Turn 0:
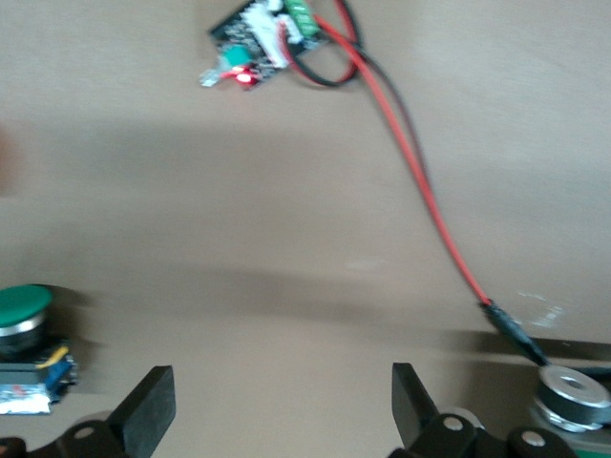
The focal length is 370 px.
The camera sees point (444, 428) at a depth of 10.2 cm.
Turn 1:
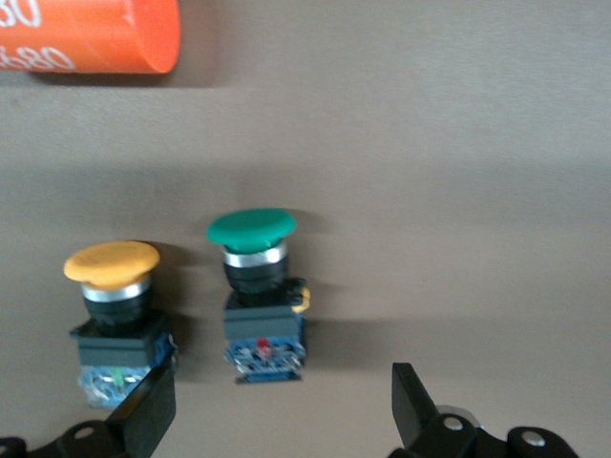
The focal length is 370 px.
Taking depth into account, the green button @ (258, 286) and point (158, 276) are 6.4 cm apart.
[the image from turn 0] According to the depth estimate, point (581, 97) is 19.5 cm from the camera.
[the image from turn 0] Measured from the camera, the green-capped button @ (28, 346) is 22.6 cm away.
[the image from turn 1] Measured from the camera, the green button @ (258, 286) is 16.2 cm away.
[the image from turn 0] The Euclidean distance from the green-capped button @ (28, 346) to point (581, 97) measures 35.0 cm.
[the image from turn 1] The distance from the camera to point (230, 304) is 16.9 cm.
